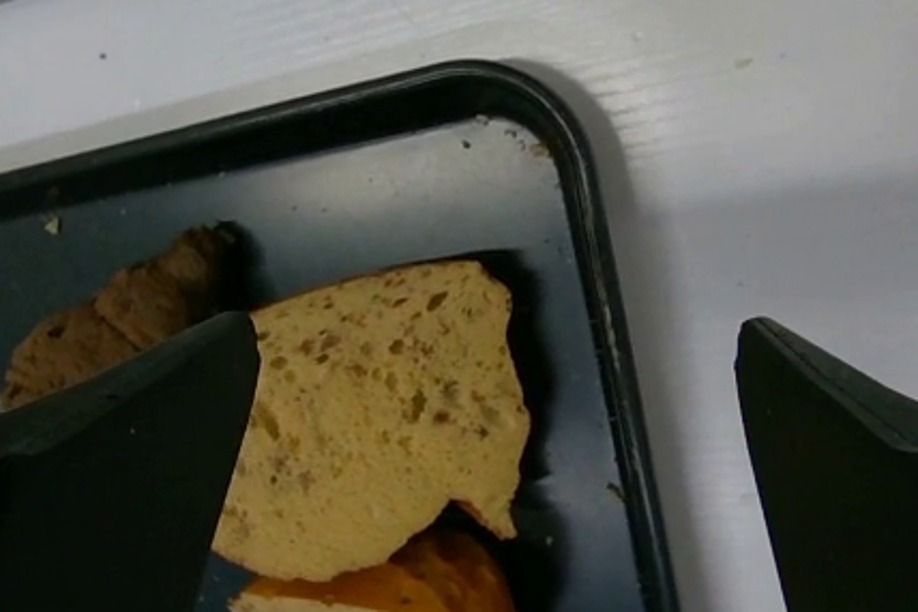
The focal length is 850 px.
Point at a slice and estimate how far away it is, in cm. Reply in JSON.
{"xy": [389, 417], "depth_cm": 24.9}
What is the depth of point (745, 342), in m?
0.145
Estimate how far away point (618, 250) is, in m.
0.259
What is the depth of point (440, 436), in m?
0.251
